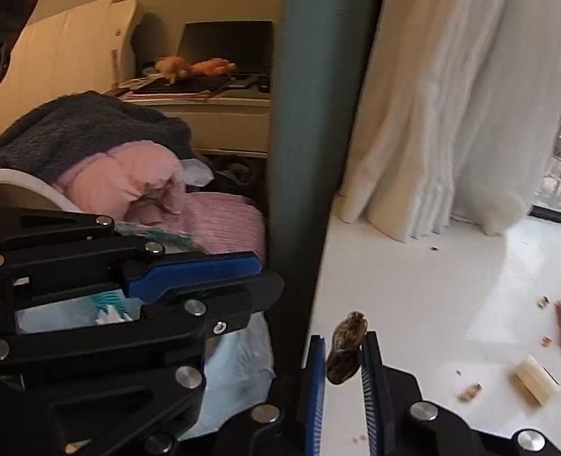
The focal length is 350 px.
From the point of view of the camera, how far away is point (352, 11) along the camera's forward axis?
19.39 inches

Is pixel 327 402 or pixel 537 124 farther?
pixel 537 124

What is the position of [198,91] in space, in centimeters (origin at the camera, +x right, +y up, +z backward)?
(-21.7, 34.4, -81.5)

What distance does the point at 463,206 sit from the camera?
60.8 cm

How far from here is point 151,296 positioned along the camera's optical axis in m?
0.12

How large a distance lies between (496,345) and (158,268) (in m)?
0.42

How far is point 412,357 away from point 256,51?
3.436ft

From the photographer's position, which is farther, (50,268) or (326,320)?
(326,320)

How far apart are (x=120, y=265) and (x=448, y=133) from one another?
0.49m

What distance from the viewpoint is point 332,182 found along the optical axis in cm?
68.1

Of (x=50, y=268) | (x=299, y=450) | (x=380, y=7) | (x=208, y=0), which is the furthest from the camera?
(x=208, y=0)

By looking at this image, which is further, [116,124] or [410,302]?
[116,124]

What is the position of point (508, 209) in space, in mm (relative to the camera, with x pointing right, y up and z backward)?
(423, 45, -550)

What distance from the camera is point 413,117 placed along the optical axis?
475 millimetres

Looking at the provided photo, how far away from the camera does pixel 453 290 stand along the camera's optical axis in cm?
45.7

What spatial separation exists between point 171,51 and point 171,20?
125 millimetres

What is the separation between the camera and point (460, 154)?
1.721 ft

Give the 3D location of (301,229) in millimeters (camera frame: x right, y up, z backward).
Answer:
(43, -2, -712)

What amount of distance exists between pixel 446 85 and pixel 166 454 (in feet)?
1.71

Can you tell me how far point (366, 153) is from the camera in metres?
0.62

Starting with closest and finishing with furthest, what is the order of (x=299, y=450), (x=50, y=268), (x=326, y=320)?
(x=299, y=450)
(x=50, y=268)
(x=326, y=320)

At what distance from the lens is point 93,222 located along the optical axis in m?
0.13

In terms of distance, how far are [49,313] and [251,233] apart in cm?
42.4
